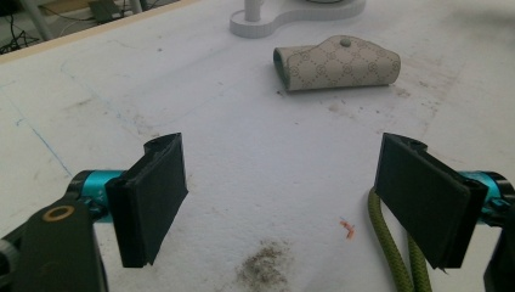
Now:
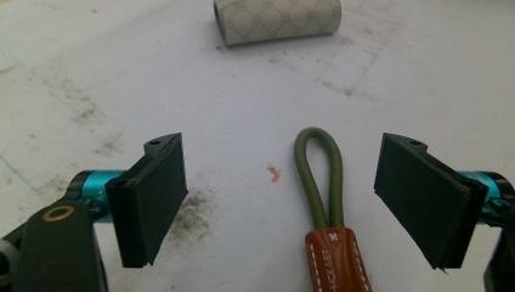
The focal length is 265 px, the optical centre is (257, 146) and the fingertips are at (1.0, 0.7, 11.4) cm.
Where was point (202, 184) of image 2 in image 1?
[275, 234]
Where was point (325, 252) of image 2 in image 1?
out of view
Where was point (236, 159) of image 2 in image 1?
[307, 210]
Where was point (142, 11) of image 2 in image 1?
[203, 52]
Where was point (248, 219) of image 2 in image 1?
[326, 278]
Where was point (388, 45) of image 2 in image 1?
[445, 100]
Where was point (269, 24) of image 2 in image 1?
[331, 75]
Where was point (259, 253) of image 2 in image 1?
out of view
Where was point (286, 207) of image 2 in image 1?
[364, 267]
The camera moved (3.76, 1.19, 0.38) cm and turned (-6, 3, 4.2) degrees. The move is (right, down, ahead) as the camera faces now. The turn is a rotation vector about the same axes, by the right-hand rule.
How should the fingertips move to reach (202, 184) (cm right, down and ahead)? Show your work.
Same point in image 1: (275, 234)
Lens distortion: small
With the camera's turn undone = (275, 234) rotated by (6, -3, -4.2) degrees = (266, 203)
Parallax in x = 266 − 202 = 64 px
Pixels from centre = 266 − 257 = 9 px
Depth = (focal length × move right − pixels from centre × move ahead) / parallax = (265 × 3.76 − 9 × 0.38) / 64 = (996.4 − 3.42) / 64 = 992.98 / 64 = 15.5 cm
Right of the camera = (x − centre x) × depth / focal length = (202 − 257) × 15.5 / 265 = -3.2 cm
Down from the camera = (y − centre y) × depth / focal length = (184 − 146) × 15.5 / 265 = 2.2 cm
From the fingertips = (right, down, depth) − fingertips = (-3.2, 2.2, 15.5) − (1.0, 0.7, 11.4) = (-4.2, 1.5, 4.1) cm
Would the fingertips close on that exact spot? no
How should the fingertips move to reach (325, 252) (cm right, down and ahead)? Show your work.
Same point in image 1: out of view, so can't triangulate
Estimated depth ≈ 11.7 cm
Right of the camera = (x − centre x) × depth / focal length = (325 − 257) × 11.7 / 265 = 3.0 cm
Down from the camera = (y − centre y) × depth / focal length = (252 − 146) × 11.7 / 265 = 4.7 cm
From the fingertips = (right, down, depth) − fingertips = (3.0, 4.7, 11.7) − (1.0, 0.7, 11.4) = (2.0, 4.0, 0.3) cm
Would the fingertips close on that exact spot? no
